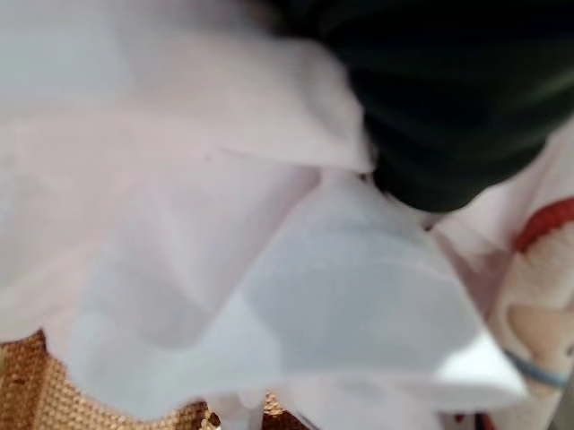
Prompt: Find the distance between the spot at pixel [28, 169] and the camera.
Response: 0.103 m

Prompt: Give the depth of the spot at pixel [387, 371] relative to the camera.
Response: 0.061 m

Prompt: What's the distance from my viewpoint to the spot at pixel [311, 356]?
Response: 0.061 m

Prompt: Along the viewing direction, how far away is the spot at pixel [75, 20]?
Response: 0.068 m

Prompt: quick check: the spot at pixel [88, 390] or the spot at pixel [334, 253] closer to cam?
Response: the spot at pixel [334, 253]

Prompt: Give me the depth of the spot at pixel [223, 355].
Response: 0.070 m

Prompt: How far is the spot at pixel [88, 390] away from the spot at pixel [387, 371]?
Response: 0.100 m

